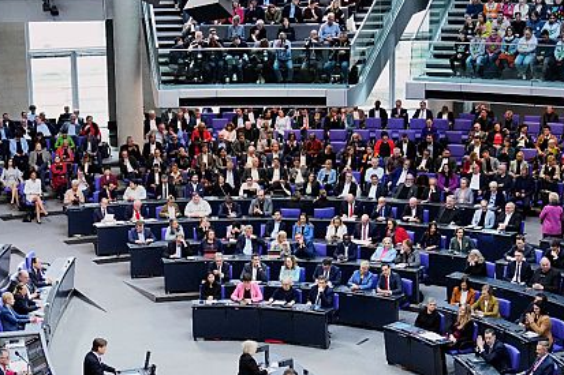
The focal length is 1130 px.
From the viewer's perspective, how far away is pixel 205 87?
26566 mm

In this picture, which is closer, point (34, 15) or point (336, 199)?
point (336, 199)

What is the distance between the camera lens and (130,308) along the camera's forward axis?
787 inches

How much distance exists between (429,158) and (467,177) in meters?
1.75

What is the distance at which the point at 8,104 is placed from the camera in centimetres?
3611

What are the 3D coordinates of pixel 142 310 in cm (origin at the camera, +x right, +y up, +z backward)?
(-248, -219, -1994)

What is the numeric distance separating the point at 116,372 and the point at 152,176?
10.9m

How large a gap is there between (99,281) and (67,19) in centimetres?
1103

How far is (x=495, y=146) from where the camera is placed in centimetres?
2571

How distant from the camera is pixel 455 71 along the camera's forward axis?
1051 inches

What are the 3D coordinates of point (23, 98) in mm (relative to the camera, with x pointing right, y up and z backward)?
(-8376, 2884, -36321)

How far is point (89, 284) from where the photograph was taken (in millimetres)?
21132

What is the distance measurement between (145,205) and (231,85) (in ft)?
14.6

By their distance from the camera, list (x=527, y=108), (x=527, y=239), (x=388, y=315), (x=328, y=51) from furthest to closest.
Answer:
(x=527, y=108) > (x=328, y=51) > (x=527, y=239) > (x=388, y=315)

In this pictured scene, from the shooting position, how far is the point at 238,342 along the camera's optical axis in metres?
18.5

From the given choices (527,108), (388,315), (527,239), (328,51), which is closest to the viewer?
(388,315)

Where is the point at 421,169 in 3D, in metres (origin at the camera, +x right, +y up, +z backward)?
(2.99, 0.38, -24.45)

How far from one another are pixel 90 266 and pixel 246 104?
6.40 metres

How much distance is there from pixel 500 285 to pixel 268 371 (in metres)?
4.82

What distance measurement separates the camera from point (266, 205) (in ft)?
74.6

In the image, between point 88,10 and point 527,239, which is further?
point 88,10

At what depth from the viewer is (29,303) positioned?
1713 centimetres

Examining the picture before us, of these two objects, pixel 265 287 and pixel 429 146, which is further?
pixel 429 146
